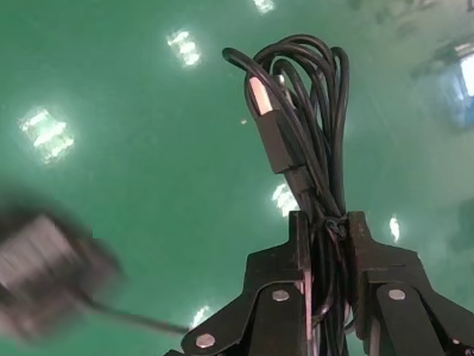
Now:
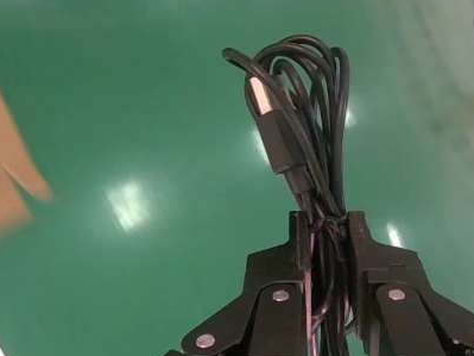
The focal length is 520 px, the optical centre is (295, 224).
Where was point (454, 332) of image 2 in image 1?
on the gripper
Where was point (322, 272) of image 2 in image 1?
moved
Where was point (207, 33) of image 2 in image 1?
out of view
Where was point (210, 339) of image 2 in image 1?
on the gripper
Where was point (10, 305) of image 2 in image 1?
out of view
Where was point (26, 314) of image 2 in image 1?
out of view
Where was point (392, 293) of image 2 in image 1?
on the gripper
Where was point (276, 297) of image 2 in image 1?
on the gripper
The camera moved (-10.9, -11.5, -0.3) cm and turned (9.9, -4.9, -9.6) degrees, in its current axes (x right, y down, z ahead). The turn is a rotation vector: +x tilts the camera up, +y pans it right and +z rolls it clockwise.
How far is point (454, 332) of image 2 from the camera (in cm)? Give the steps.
Match in image 1: it moves with the camera, so can't triangulate
Estimated depth ≈ 10.2 cm
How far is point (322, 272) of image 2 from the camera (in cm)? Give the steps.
Match in image 1: it moved, so can't triangulate
Estimated depth ≈ 14.9 cm
